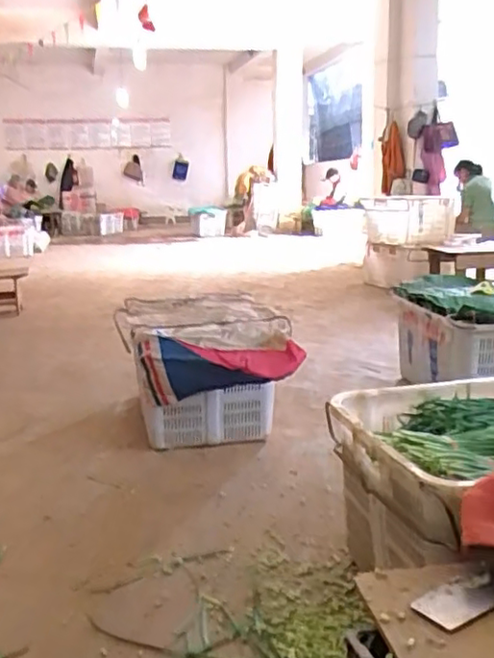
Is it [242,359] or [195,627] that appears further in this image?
[242,359]

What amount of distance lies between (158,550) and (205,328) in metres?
0.721

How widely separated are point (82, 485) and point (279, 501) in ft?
1.842

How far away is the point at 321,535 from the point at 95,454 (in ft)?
2.645

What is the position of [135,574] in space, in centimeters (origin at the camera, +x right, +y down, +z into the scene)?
(-24.5, 53.8, 142.6)

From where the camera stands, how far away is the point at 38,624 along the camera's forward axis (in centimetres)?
125.6

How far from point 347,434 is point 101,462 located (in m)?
0.964

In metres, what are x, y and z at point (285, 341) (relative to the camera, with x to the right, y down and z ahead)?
(0.117, 0.038, 1.948)

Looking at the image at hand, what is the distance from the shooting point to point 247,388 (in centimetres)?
197.6

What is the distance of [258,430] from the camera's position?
2028 mm

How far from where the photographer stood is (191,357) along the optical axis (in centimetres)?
192.5

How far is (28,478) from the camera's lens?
1.952m

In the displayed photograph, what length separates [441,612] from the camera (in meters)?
0.833

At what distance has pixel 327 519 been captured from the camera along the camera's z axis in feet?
5.374

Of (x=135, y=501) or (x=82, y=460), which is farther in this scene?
(x=82, y=460)

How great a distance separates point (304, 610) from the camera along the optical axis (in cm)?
129.7

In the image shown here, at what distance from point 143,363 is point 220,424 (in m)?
0.316

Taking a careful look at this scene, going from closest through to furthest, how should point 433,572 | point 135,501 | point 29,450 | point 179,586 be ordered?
point 433,572 < point 179,586 < point 135,501 < point 29,450

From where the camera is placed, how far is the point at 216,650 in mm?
1189

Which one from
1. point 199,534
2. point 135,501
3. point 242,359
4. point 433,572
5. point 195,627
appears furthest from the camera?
point 242,359

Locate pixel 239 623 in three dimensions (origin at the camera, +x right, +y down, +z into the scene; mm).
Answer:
(-14, 564, 1258)

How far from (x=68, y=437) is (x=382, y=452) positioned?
1.371 meters
